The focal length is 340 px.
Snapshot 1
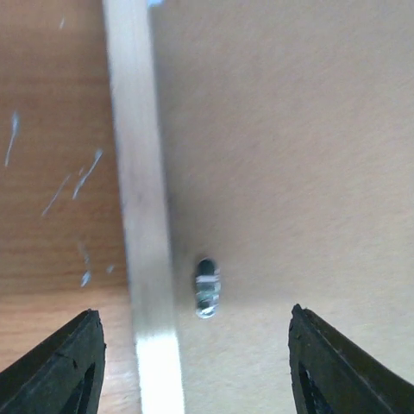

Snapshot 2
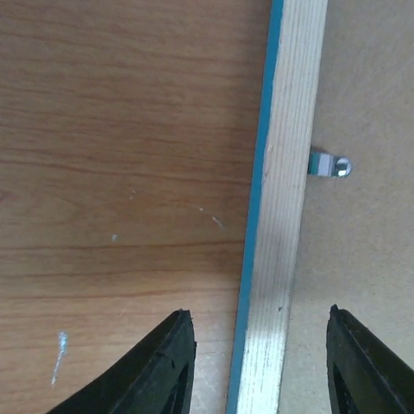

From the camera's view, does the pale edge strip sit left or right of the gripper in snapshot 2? Right
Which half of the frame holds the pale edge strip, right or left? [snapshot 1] Left
